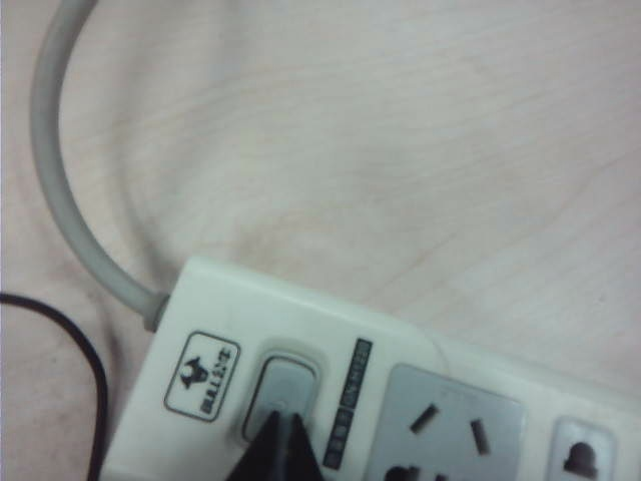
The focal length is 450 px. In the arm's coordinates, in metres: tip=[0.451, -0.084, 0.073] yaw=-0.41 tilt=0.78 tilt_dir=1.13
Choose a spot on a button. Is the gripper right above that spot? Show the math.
Button: at (285, 390)
Where the gripper would land: (285, 421)
Error right in the picture ~ 0.000 m
Error up in the picture ~ 0.007 m
Picture right, in the arm's axes = (cos(yaw), sin(yaw)) = (cos(-0.41), sin(-0.41)) = (0.917, -0.399)
Picture up, in the arm's axes = (-sin(yaw), cos(yaw)) = (0.399, 0.917)
Move = error right * picture right + error up * picture up = 0.000 * (0.917, -0.399) + 0.007 * (0.399, 0.917) = (0.003, 0.006) m
Target = tip + move = (0.451, -0.084) + (0.003, 0.006) = (0.454, -0.078) m
Distance to move = sqrt(0.003**2 + 0.006**2) = 0.007 m
Lined up (within 0.02 m)? 0.007 < 0.02, so yes
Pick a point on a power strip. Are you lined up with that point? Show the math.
Power strip: at (399, 401)
Where the gripper would land: (285, 421)
Error right in the picture ~ 0.025 m
Error up in the picture ~ 0.004 m
Picture right, in the arm's axes = (cos(yaw), sin(yaw)) = (cos(-0.41), sin(-0.41)) = (0.917, -0.399)
Picture up, in the arm's axes = (-sin(yaw), cos(yaw)) = (0.399, 0.917)
Move = error right * picture right + error up * picture up = 0.025 * (0.917, -0.399) + 0.004 * (0.399, 0.917) = (0.025, -0.006) m
Target = tip + move = (0.451, -0.084) + (0.025, -0.006) = (0.476, -0.090) m
Distance to move = sqrt(0.025**2 + (-0.006)**2) = 0.026 m
Lined up (within 0.02 m)? 0.026 >= 0.02, so no
